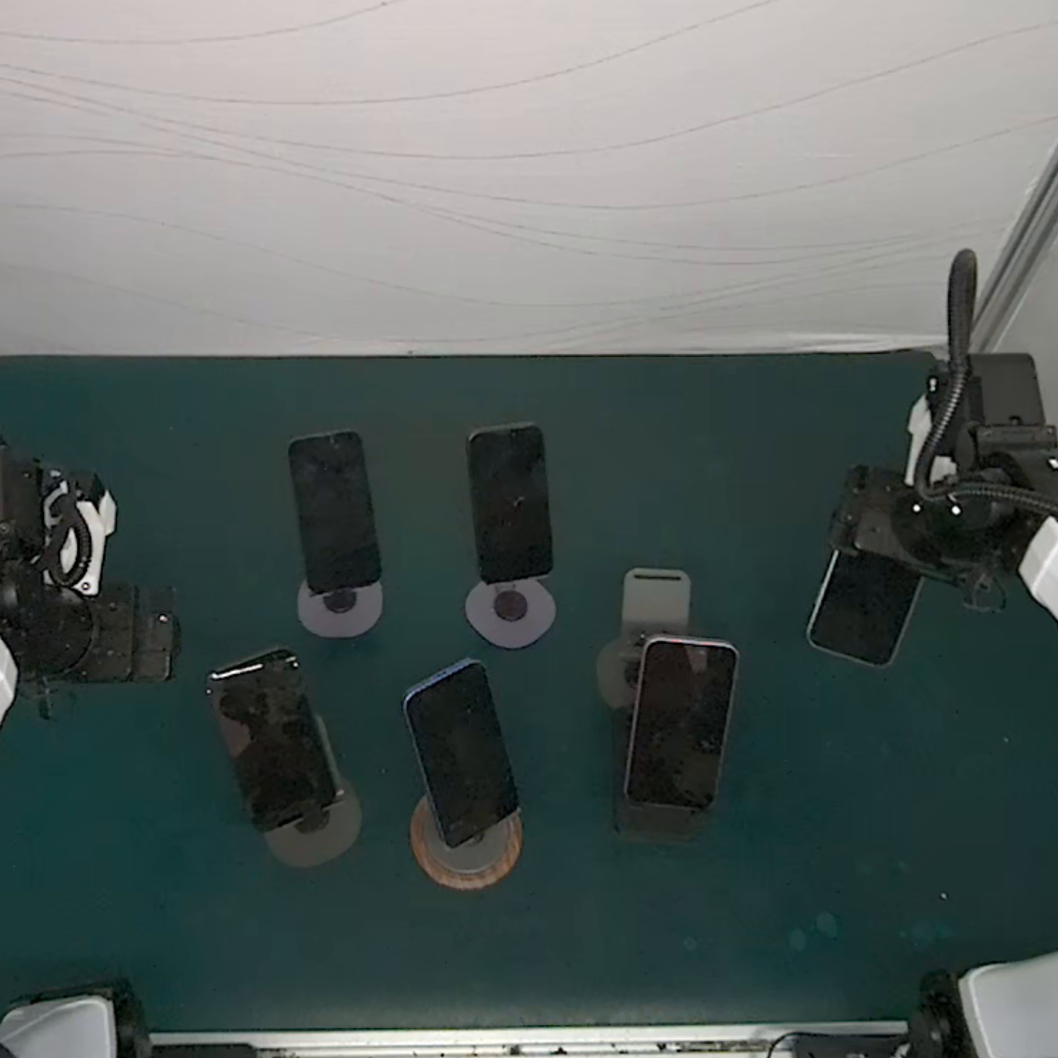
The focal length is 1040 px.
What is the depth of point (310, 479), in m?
0.948
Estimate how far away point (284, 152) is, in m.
1.068
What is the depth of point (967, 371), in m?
0.661
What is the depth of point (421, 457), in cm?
95.4
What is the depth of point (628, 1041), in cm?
79.1
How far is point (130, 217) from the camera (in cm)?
113.0
